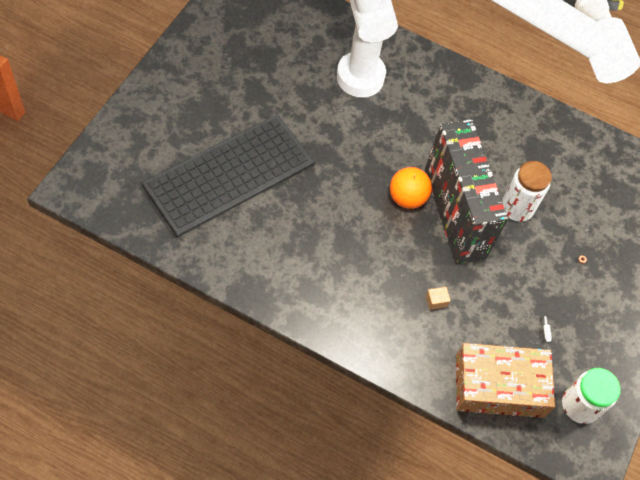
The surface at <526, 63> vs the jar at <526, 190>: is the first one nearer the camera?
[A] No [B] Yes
[A]
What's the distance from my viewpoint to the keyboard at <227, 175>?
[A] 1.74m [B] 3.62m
[A]
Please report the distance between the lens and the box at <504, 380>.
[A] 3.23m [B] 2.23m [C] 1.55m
[C]
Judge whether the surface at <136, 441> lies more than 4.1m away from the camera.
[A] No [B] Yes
[A]
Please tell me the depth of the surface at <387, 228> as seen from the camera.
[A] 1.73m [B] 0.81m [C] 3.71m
[A]
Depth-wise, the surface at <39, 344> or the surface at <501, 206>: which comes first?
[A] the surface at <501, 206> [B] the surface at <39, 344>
[A]
